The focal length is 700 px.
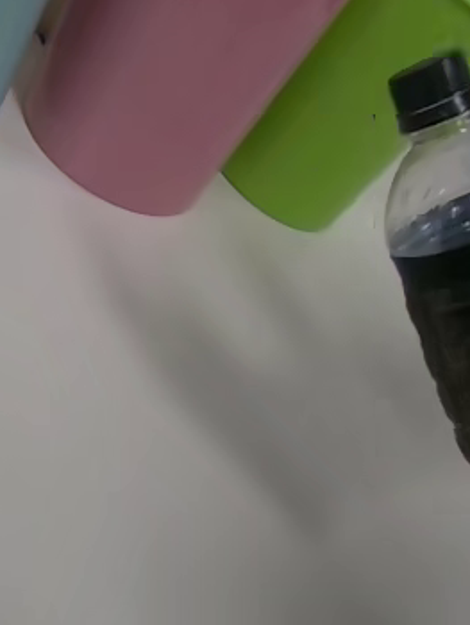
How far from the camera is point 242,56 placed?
1.457ft

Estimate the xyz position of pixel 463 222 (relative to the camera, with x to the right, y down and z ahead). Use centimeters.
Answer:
(9.3, -3.6, 29.3)

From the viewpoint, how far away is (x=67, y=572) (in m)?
0.318

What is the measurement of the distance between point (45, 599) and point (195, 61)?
317 millimetres

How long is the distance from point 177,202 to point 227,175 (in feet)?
0.345

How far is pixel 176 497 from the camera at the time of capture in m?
0.381

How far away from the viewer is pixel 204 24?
426 mm

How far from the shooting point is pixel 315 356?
54.2 centimetres

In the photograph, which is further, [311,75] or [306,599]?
[311,75]

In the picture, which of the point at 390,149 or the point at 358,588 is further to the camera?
the point at 390,149

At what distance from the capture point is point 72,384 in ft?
1.283

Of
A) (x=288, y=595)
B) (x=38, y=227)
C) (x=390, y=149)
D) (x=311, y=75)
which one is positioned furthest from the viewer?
(x=390, y=149)

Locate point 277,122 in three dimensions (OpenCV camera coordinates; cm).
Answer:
(3.4, -14.9, 58.0)

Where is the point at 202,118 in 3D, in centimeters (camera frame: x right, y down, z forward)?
(-2.1, -12.4, 47.5)

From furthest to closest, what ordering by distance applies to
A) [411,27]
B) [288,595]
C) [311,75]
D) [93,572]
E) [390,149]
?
[390,149]
[311,75]
[411,27]
[288,595]
[93,572]

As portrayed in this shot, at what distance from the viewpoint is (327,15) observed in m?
0.454

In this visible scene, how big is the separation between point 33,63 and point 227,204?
183 mm

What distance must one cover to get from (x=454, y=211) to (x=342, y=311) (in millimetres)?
312

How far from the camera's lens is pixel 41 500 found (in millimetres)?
334

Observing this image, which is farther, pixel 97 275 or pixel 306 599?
pixel 97 275

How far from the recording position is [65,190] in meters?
0.498

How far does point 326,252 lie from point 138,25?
283 mm

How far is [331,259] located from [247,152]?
122 millimetres
